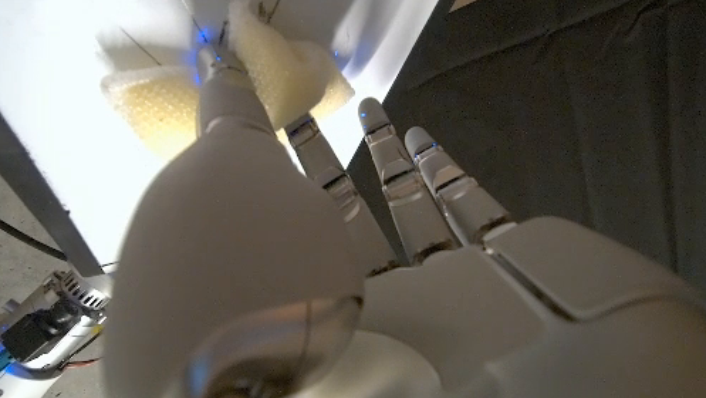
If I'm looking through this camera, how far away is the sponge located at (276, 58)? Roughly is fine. I'd say 11 cm.
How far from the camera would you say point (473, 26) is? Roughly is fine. Estimated at 53 cm.
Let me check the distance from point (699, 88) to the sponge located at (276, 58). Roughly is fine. The distance is about 50 cm.
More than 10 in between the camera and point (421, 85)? yes
